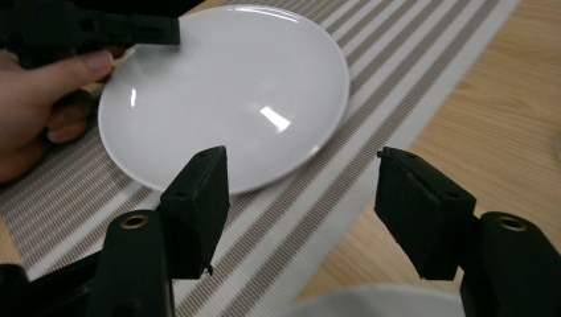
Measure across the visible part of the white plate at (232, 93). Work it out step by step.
Physical size ≈ 20.1 cm
Edge pixels: (101, 99), (347, 99)
Size in pixels = 347 - 101 = 246 px
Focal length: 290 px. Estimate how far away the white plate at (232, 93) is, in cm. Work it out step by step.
Depth = focal length · physical size / size in pixels = 290 · 20.1 / 246 = 23.7 cm
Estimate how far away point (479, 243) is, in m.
0.065
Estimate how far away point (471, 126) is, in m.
0.198
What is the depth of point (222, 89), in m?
0.261
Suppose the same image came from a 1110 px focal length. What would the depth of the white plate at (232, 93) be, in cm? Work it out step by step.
Depth = focal length · physical size / size in pixels = 1110 · 20.1 / 246 = 90.7 cm
